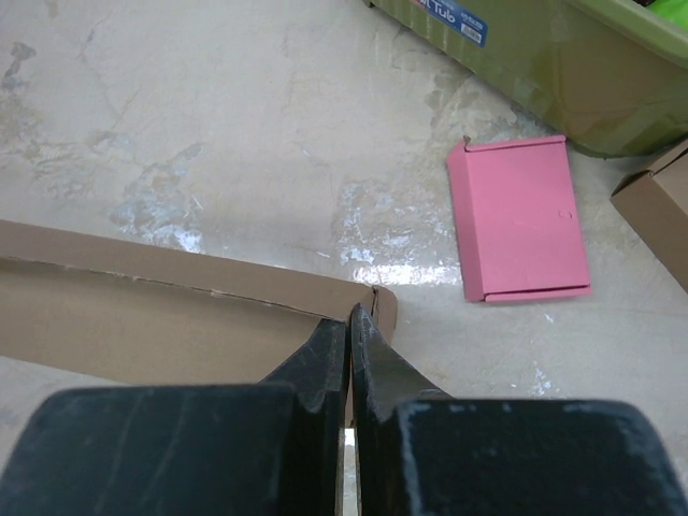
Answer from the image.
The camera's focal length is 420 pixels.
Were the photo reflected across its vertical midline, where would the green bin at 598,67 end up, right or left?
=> left
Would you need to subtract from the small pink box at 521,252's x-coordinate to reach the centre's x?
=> yes
